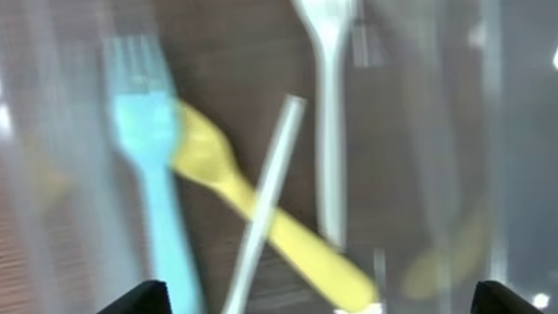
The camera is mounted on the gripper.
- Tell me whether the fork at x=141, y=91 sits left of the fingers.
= yes
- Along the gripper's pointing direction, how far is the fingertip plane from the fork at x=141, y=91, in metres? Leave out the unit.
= 0.108
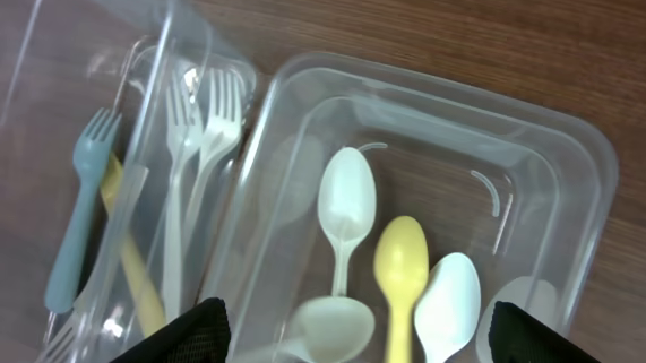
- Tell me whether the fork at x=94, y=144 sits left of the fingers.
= yes
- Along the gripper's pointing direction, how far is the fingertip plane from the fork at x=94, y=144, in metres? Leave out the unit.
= 0.171
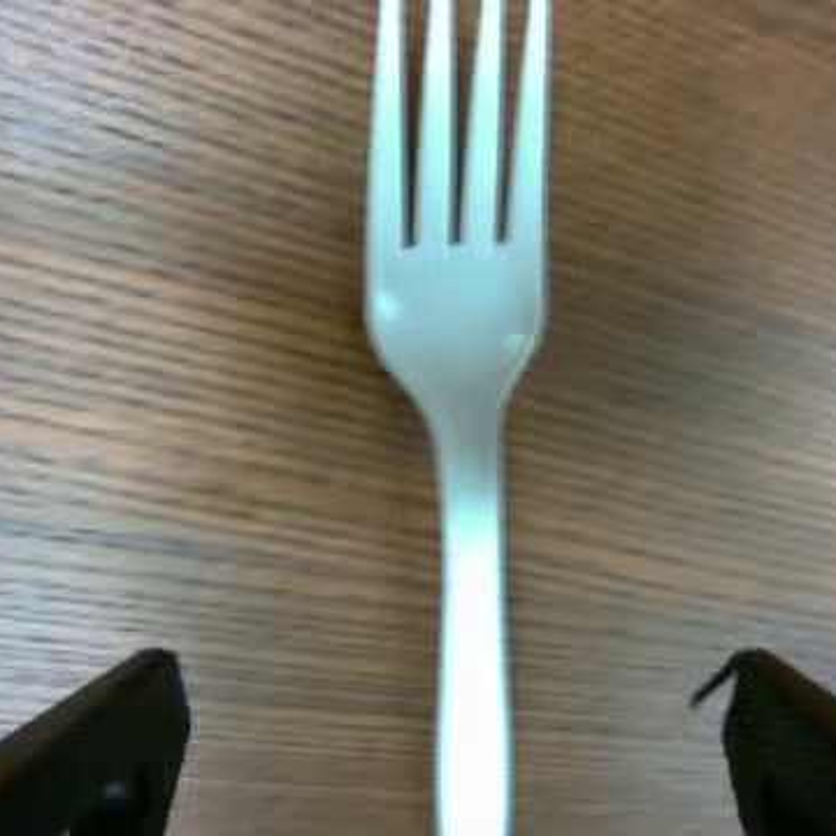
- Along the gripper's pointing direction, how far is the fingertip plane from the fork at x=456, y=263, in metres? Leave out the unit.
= 0.041
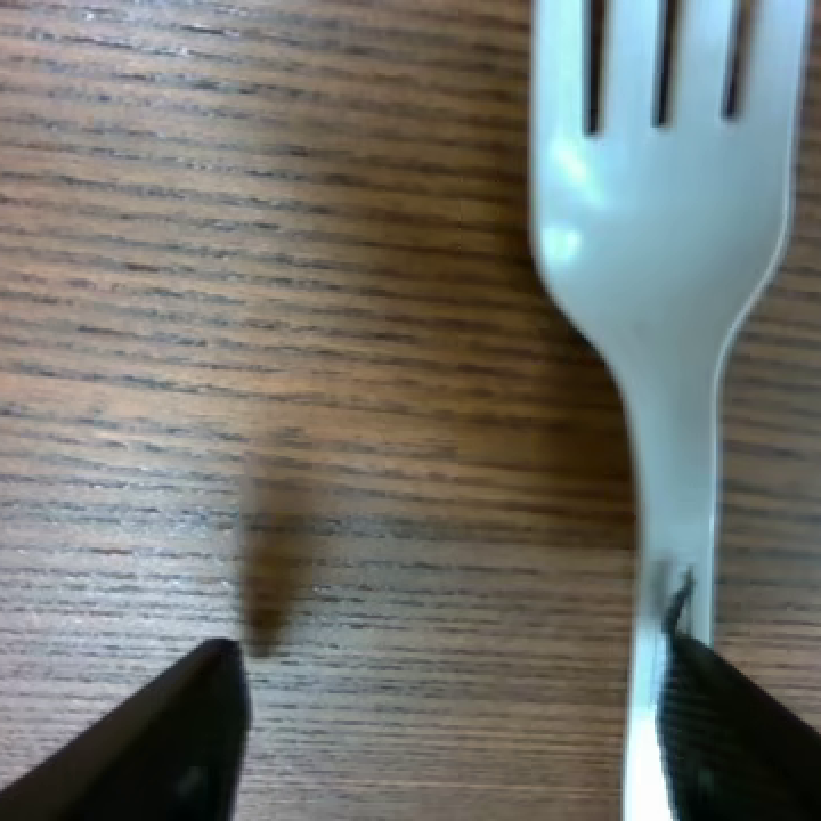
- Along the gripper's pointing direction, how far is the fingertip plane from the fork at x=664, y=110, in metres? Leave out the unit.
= 0.010
